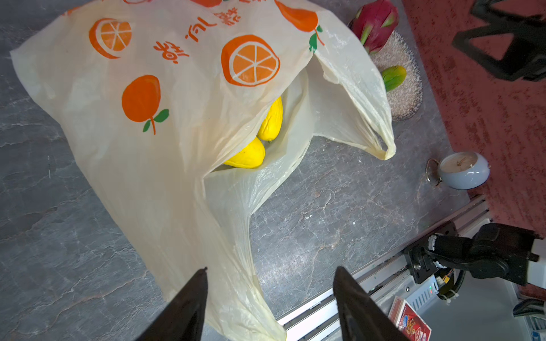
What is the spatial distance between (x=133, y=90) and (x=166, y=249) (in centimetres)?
13.3

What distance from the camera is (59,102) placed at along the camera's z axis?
0.17 m

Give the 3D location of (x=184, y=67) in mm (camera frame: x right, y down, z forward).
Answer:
(-78, -86, 173)

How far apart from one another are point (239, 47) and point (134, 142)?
0.396 feet

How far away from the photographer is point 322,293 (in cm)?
32.4

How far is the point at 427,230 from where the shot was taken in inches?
18.09

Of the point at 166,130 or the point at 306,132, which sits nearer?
the point at 166,130

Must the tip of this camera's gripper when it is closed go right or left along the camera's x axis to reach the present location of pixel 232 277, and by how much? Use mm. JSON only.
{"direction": "left", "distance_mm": 26}

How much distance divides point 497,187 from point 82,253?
944mm

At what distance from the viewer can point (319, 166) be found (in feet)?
1.22

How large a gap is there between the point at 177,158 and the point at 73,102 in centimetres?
11.6

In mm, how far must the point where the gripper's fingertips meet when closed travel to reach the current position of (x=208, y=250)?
57

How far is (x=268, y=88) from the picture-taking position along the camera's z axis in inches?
6.60

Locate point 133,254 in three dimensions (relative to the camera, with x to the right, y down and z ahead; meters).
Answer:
(-0.170, 0.099, 0.237)

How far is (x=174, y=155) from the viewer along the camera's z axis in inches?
5.82

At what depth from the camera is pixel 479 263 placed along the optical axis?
334 millimetres

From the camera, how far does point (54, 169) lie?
0.734ft

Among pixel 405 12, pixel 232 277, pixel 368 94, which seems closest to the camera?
pixel 232 277

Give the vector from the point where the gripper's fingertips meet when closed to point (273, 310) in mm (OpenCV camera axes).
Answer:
(4, 149, 193)

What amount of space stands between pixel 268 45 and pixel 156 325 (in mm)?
202

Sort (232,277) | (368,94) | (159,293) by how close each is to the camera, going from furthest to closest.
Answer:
(368,94), (159,293), (232,277)

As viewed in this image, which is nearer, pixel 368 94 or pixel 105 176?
pixel 105 176

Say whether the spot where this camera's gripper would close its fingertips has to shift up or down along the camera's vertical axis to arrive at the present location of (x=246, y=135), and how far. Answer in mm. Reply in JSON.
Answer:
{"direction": "up", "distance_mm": 75}

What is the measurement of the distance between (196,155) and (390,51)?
61.5cm

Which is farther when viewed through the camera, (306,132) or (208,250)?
(306,132)

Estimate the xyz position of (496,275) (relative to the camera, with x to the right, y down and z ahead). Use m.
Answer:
(0.385, 0.169, 0.325)

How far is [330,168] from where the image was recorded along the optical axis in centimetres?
38.1
